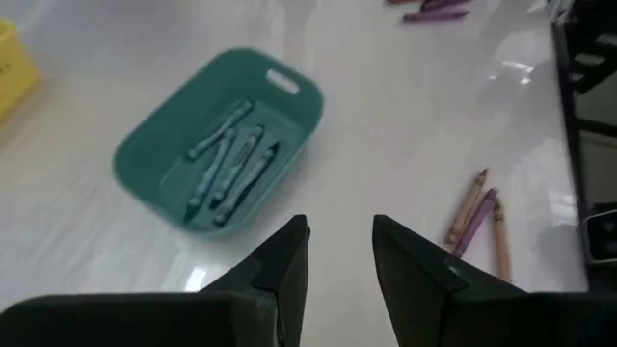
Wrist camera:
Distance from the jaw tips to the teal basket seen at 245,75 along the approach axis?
I'd say 209 mm.
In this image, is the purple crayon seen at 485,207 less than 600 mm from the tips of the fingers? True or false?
true
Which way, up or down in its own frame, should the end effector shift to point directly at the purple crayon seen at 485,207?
It's down in the gripper's frame.
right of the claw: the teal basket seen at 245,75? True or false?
false
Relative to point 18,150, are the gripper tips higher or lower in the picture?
In the picture, the gripper tips appear lower than point 18,150.
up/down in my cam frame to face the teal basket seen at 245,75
The answer is up.
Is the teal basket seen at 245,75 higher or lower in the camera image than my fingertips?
In the camera image, the teal basket seen at 245,75 appears higher than the fingertips.
